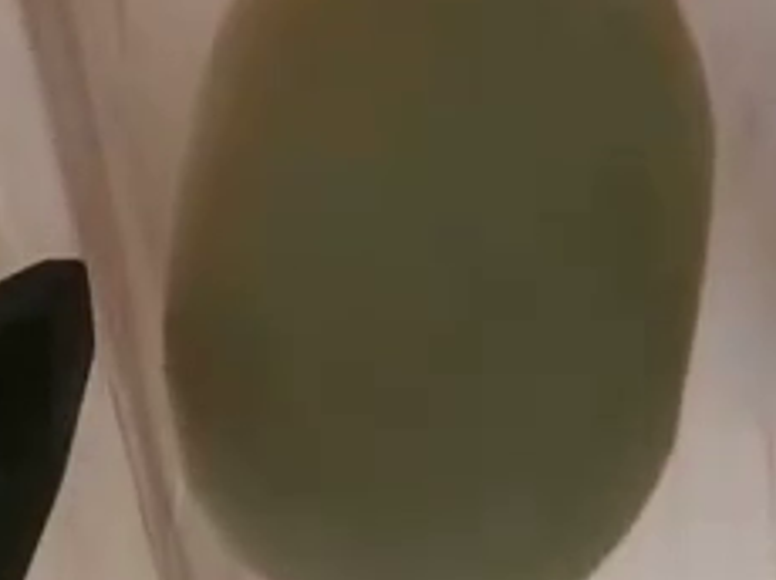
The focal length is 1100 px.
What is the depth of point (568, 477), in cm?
10.2
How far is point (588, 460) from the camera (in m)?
0.103
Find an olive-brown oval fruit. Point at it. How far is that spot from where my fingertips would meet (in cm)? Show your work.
Where the fingertips would meet: pixel (485, 319), depth ≈ 11.0 cm
Olive-brown oval fruit: pixel (447, 183), depth ≈ 9.7 cm
Forward = object depth − fingertip depth = 9.7 − 11.0 = -1.3 cm
Right of the fingertips ≈ -0.4 cm
Down from the fingertips ≈ -1.4 cm
Straight-line distance = √(forward² + right² + down²) = √((-1.3)² + (-0.4)² + (-1.4)²) = 2.0 cm
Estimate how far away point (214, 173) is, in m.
0.105
